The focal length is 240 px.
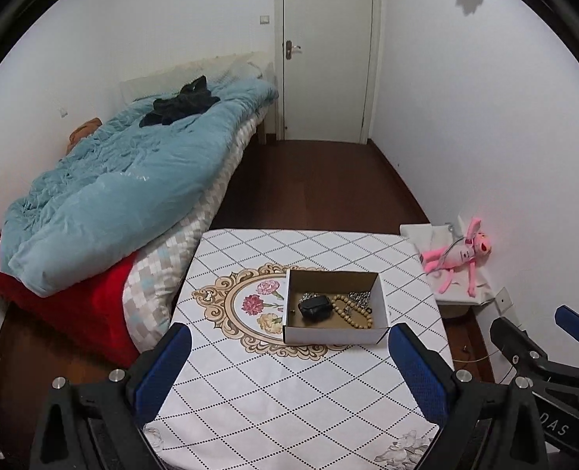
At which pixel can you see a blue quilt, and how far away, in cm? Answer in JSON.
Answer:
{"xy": [130, 192], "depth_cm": 48.6}

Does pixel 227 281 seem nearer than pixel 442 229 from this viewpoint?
Yes

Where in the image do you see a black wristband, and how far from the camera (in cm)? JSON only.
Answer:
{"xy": [315, 306], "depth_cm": 40.2}

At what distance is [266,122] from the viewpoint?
7.217 ft

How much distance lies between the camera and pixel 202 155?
711 mm

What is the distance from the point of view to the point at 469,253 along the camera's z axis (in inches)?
30.52

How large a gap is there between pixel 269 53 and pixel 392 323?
2193 millimetres

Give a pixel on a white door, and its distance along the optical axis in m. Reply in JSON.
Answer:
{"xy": [326, 63], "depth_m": 1.763}

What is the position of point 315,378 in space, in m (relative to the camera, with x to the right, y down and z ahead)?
(0.045, 0.242, 0.352)

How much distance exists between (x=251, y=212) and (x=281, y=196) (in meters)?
0.24

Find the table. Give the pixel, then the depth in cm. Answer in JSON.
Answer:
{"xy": [287, 400], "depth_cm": 32.3}

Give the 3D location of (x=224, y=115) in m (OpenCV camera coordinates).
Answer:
(-0.326, -0.611, 1.084)

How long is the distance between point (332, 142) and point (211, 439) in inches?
98.37

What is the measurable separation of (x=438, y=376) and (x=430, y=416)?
17mm

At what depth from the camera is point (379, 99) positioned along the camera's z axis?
1.89 metres

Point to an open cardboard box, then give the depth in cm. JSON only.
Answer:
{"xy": [334, 335], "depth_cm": 37.0}

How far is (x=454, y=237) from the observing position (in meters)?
0.91

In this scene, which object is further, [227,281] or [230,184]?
[230,184]

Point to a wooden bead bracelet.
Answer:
[352,312]

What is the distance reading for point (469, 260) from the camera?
782mm

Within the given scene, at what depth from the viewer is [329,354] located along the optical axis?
386 millimetres

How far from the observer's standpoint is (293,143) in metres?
2.27

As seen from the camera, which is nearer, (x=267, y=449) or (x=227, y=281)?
(x=267, y=449)
